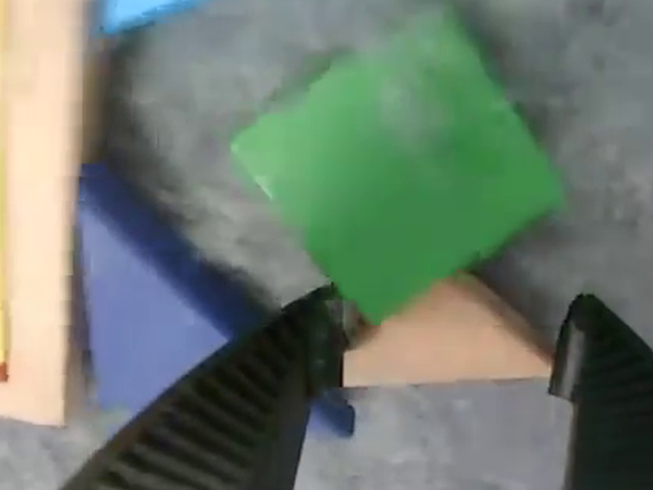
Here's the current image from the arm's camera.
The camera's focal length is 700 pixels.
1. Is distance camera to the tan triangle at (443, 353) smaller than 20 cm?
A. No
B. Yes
B
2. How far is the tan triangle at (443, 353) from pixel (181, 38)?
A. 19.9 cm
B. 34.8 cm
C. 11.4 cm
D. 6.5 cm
D
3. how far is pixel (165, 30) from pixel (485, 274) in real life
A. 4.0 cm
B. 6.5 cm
B
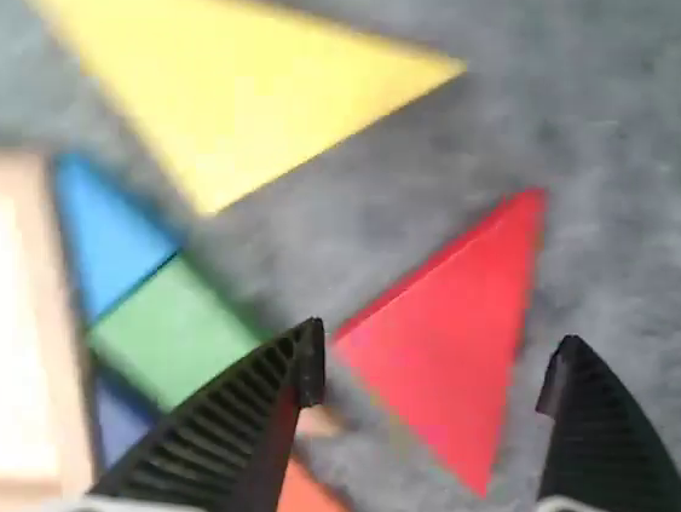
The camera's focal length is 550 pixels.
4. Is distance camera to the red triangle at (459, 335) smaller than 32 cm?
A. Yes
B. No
A
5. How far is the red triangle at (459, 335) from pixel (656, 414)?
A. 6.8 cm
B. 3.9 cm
A
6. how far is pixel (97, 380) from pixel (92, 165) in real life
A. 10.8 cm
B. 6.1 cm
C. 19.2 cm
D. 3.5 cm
B
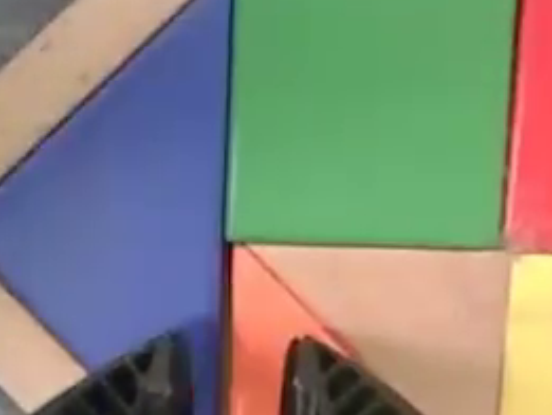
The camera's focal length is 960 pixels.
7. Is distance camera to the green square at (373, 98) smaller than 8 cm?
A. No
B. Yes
A
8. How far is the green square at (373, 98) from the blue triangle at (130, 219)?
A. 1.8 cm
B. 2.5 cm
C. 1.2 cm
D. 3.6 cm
D
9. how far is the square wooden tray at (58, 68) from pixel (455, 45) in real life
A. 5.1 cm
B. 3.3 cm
A
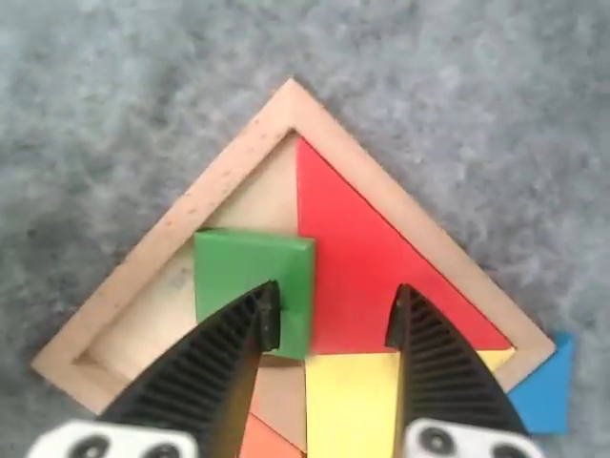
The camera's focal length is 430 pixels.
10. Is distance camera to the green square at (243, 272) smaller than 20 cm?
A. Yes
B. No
A
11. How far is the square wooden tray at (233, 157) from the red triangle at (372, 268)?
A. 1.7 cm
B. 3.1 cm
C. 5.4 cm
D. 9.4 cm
C
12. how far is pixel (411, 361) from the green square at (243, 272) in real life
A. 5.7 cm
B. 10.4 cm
A
